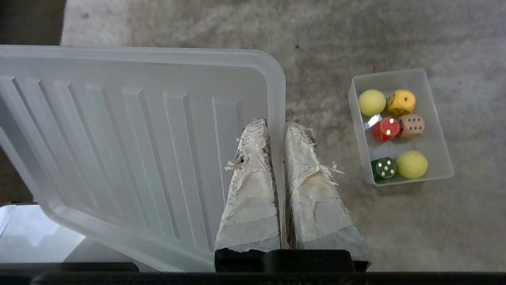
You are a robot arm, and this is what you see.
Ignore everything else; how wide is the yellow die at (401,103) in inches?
2.4
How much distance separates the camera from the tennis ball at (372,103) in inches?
24.6
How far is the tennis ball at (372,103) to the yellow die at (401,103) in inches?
2.8
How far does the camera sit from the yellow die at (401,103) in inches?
24.6
